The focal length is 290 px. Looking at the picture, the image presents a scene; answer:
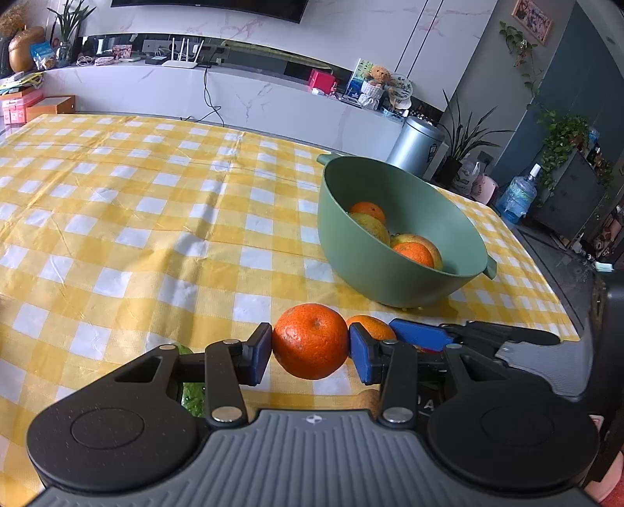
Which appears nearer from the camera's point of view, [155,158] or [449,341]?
[449,341]

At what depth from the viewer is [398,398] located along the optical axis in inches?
2.63

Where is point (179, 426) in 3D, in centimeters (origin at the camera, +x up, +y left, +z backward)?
(-3.7, 3.0, -5.2)

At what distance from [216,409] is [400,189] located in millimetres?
354

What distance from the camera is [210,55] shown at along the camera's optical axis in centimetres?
133.4

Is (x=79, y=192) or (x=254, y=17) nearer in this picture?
(x=79, y=192)

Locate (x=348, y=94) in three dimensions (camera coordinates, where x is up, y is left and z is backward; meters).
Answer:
(1.055, -0.219, -1.621)

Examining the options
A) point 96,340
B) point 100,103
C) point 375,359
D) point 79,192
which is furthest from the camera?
point 100,103

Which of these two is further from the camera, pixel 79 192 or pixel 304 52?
pixel 304 52

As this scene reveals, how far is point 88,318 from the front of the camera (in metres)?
0.166

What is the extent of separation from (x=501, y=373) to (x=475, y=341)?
0.121m

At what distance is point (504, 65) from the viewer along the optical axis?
1.477 metres

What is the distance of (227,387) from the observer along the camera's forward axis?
73mm

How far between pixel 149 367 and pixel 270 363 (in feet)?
0.415

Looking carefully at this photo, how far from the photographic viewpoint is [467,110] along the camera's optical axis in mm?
1768

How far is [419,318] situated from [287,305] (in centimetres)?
13.9

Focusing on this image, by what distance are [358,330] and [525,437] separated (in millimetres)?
91

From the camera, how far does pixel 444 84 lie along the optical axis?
1.622 meters

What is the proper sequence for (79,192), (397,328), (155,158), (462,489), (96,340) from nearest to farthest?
1. (462,489)
2. (96,340)
3. (397,328)
4. (79,192)
5. (155,158)

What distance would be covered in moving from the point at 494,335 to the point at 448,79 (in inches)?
83.36

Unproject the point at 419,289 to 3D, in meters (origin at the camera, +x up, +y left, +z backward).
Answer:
(-0.024, -0.089, -0.233)

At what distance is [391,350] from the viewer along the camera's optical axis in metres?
0.103

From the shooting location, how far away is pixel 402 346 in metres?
0.099
